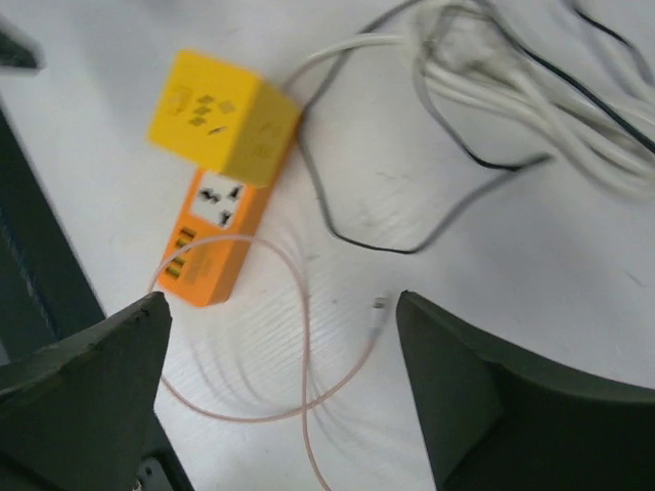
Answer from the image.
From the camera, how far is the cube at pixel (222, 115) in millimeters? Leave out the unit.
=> 222
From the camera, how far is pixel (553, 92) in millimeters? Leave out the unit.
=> 250
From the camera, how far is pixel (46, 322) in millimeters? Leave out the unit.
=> 378
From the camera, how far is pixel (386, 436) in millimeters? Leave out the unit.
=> 276
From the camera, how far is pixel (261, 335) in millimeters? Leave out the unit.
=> 302
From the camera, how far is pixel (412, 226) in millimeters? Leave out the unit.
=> 271
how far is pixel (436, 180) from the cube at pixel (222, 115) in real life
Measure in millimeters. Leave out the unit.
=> 130
